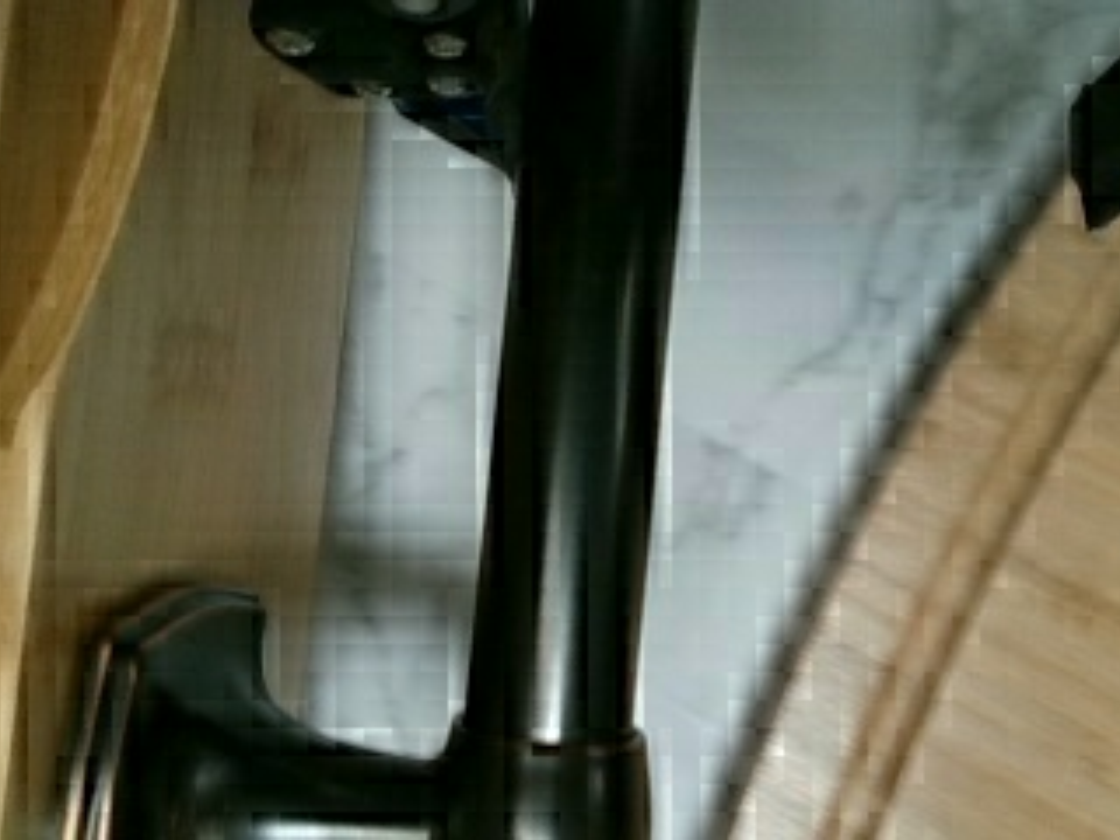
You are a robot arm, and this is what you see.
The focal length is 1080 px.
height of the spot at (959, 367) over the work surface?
Its height is 0.6 in.
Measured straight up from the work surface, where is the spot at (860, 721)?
It's 0.6 in up.
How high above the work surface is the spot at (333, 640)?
It's 0.0 in up.
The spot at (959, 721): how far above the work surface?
It's 0.6 in up.
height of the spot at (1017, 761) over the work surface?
It's 0.6 in up.
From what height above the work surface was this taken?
The camera is at 8.7 in.
